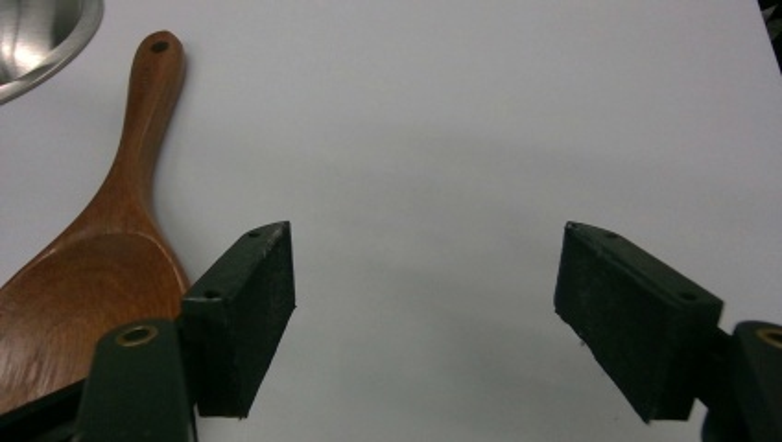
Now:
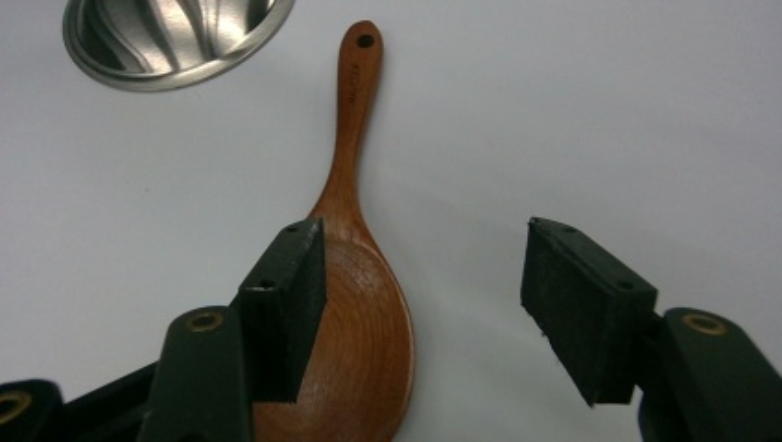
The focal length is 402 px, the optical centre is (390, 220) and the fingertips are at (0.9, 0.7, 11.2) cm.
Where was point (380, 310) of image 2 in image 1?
[159, 296]
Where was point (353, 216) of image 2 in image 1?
[130, 206]
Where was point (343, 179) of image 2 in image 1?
[124, 172]
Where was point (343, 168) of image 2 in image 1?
[125, 161]
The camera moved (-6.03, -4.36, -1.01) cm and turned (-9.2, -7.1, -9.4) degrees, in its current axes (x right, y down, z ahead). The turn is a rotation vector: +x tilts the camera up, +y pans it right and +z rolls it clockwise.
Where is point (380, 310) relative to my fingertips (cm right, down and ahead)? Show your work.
Same point in image 1: (159, 296)
Lens distortion: small
Corrected for the turn = (159, 296) rotated by (9.2, 7.1, 9.4) degrees = (219, 196)
Parallax in x = 219 − 380 = -161 px
Pixels from centre = 219 − 390 = -171 px
Depth = (focal length × move right − pixels from centre × move ahead) ÷ parallax = (402 × (-6.03) − (-171) × (-1.01)) ÷ (-161) = (-2424.06 − 172.71) ÷ (-161) = -2596.77 ÷ (-161) = 16.1 cm
Right of the camera = (x − centre x) × depth ÷ focal length = (380 − 390) × 16.1 ÷ 402 = -0.4 cm
Down from the camera = (y − centre y) × depth ÷ focal length = (310 − 220) × 16.1 ÷ 402 = 3.6 cm
Offset = (right, down, depth) − fingertips = (-0.4, 3.6, 16.1) − (0.9, 0.7, 11.2) = (-1.3, 2.9, 4.9) cm
Between the fingers? no
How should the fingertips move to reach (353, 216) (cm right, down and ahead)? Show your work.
Same point in image 1: (130, 206)
Lens distortion: small
Corrected for the turn = (130, 206) rotated by (9.2, 7.1, 9.4) degrees = (201, 107)
Parallax in x = 201 − 353 = -152 px
Pixels from centre = 201 − 390 = -189 px
Depth = (focal length × move right − pixels from centre × move ahead) ÷ parallax = (402 × (-6.03) − (-189) × (-1.01)) ÷ (-152) = (-2424.06 − 190.89) ÷ (-152) = -2614.95 ÷ (-152) = 17.2 cm
Right of the camera = (x − centre x) × depth ÷ focal length = (353 − 390) × 17.2 ÷ 402 = -1.6 cm
Down from the camera = (y − centre y) × depth ÷ focal length = (216 − 220) × 17.2 ÷ 402 = -0.2 cm
Offset = (right, down, depth) − fingertips = (-1.6, -0.2, 17.2) − (0.9, 0.7, 11.2) = (-2.5, -0.9, 6.0) cm
Between the fingers? no
